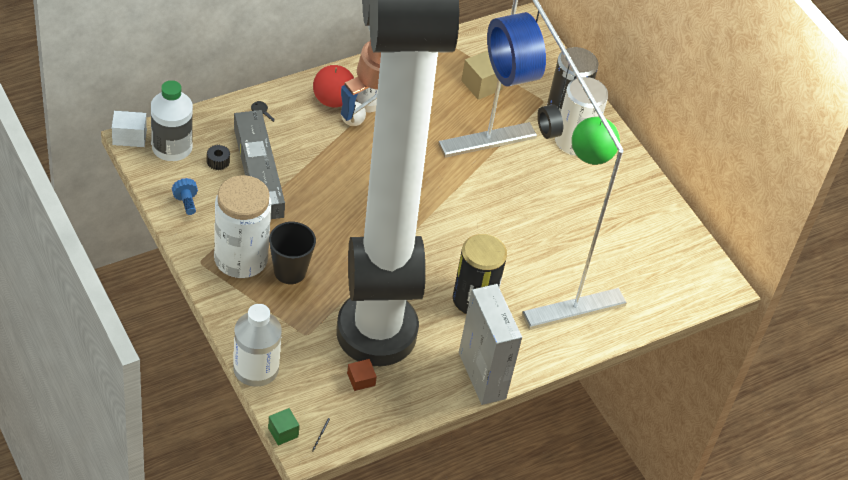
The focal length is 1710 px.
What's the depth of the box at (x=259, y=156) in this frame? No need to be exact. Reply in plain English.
Its depth is about 2.6 meters.
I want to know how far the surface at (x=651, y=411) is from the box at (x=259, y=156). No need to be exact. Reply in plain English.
approx 0.9 meters
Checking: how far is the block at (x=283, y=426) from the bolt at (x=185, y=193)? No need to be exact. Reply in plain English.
Estimated: 0.4 meters.
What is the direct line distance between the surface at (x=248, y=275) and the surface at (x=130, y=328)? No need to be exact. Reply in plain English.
Straight line: 0.8 meters.
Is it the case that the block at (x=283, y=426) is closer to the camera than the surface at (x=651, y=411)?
Yes.
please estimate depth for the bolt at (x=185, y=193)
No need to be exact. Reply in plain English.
The camera is 2.6 meters from the bolt at (x=185, y=193).
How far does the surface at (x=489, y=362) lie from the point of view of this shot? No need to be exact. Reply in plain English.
2.4 meters or so.
